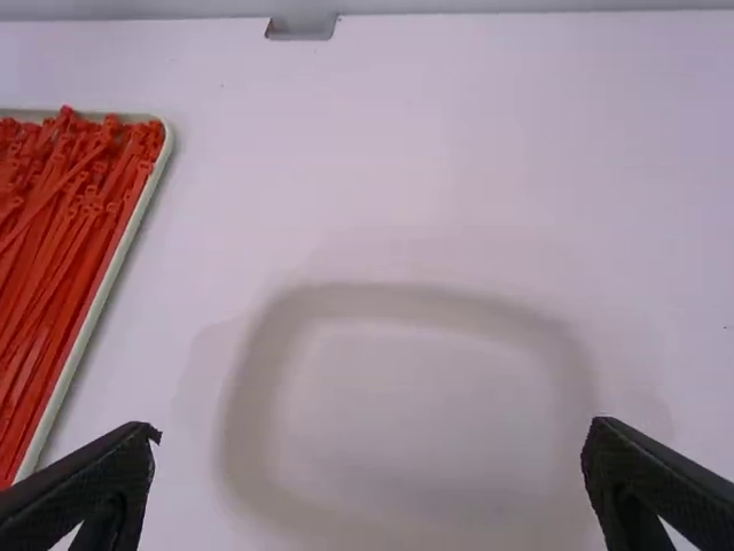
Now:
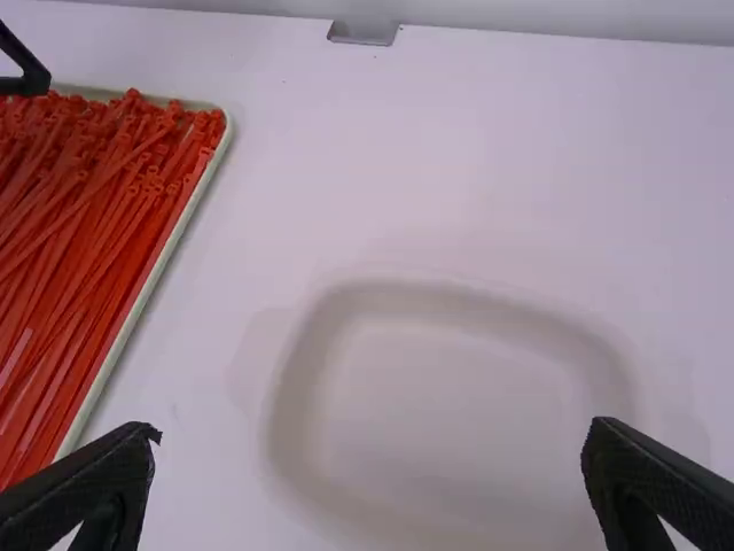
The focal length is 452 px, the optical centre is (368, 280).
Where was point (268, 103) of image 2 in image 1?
[209, 109]
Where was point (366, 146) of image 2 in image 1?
[311, 143]
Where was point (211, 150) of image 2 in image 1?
[151, 164]
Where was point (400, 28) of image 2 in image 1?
[339, 19]
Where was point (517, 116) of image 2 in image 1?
[463, 98]
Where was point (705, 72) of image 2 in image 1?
[646, 38]
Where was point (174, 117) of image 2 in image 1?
[111, 132]
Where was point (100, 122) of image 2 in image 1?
[34, 143]
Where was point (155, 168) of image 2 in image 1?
[93, 187]
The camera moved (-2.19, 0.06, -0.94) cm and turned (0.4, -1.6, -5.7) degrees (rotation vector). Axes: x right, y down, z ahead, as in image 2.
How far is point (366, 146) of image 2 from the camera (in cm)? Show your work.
Same point in image 1: (311, 143)
Lens distortion: small
Corrected for the turn = (311, 143) rotated by (-0.4, 1.6, 5.7) degrees = (338, 142)
Shift in x = 338 - 366 = -28 px
Pixels from centre = 338 - 368 = -30 px
Depth = (focal length * move right - pixels from centre * move ahead) / shift = (452 * (-2.19) - (-30) * (-0.94)) / (-28) = (-989.88 - 28.2) / (-28) = -1018.08 / (-28) = 36.4 cm
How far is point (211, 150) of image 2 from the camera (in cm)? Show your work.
Same point in image 1: (151, 164)
Lens distortion: small
Corrected for the turn = (151, 164) rotated by (-0.4, 1.6, 5.7) degrees = (179, 149)
Shift in x = 179 - 211 = -32 px
Pixels from centre = 179 - 368 = -189 px
Depth = (focal length * move right - pixels from centre * move ahead) / shift = (452 * (-2.19) - (-189) * (-0.94)) / (-32) = (-989.88 - 177.66) / (-32) = -1167.54 / (-32) = 36.5 cm
